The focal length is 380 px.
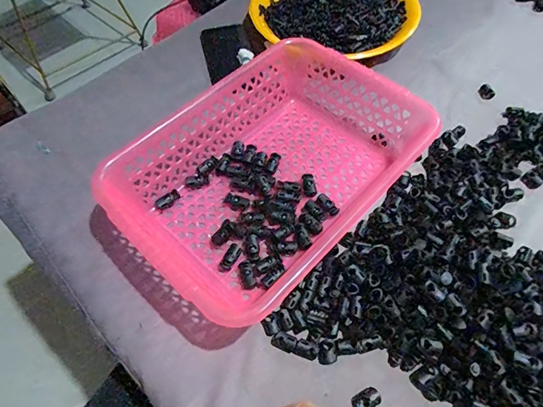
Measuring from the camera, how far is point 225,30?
0.58 meters

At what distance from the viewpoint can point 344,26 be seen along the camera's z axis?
53.4 cm

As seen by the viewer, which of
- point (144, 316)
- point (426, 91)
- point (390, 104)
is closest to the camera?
point (144, 316)

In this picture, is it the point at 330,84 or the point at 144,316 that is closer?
the point at 144,316

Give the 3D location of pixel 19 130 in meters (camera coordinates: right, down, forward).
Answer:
(-0.316, -0.092, 0.472)

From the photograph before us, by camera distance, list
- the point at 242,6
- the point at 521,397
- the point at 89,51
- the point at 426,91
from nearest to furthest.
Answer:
1. the point at 521,397
2. the point at 426,91
3. the point at 242,6
4. the point at 89,51

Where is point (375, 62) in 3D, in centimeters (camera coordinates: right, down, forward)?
(14.1, -19.1, 50.9)

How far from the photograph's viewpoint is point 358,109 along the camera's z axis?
44.7 centimetres

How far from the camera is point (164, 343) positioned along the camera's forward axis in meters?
0.34

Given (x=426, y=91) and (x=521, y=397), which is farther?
(x=426, y=91)

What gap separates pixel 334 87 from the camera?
45.6 centimetres

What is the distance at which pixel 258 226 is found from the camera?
0.39m

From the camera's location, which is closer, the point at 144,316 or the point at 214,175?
the point at 144,316

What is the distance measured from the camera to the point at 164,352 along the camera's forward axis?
33.4 centimetres

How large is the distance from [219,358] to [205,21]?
497 millimetres

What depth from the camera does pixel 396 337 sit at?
32.6 centimetres

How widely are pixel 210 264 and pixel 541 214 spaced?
35.6 cm

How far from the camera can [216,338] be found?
0.34 meters

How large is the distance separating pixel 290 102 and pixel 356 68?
99mm

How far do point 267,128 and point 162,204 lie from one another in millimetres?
163

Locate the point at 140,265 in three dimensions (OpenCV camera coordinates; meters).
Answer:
(-0.134, 0.064, 0.383)

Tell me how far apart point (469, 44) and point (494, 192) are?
283mm

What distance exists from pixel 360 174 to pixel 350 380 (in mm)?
224
